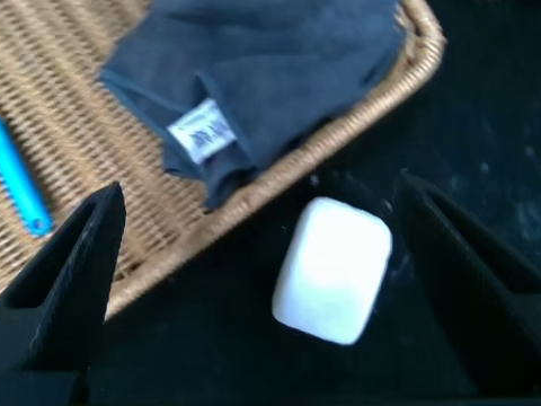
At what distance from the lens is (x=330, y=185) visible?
0.26 metres

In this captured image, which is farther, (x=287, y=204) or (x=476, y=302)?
(x=287, y=204)

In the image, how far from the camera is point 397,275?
0.27m

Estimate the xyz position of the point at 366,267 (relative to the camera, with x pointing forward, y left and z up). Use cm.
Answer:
(24.0, -6.1, -4.1)

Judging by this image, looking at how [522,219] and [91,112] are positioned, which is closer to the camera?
[91,112]

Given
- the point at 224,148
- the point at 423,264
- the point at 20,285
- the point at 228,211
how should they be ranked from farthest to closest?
the point at 224,148 > the point at 228,211 > the point at 423,264 > the point at 20,285

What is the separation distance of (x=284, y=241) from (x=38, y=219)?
15.6cm

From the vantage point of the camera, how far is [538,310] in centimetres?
7.8

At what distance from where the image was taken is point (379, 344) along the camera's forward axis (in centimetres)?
26.3

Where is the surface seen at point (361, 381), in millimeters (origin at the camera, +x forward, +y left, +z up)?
(260, -62, -124)

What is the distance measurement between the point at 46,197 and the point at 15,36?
106 mm

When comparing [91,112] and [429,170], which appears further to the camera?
[429,170]

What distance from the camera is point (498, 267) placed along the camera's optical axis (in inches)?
3.56

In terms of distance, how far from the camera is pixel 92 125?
0.22m

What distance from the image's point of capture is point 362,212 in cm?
24.2

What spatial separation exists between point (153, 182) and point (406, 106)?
18.6cm

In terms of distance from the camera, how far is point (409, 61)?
20.5 centimetres

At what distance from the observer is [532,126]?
28.9 cm

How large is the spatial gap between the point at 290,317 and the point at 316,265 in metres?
0.04

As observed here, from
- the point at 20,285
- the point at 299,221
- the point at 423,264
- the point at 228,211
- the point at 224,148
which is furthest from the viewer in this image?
the point at 299,221

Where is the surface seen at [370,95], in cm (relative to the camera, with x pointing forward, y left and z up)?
(20.2, -5.3, 5.8)

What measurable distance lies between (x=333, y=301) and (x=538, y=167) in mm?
187

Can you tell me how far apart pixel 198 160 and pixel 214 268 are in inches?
3.12
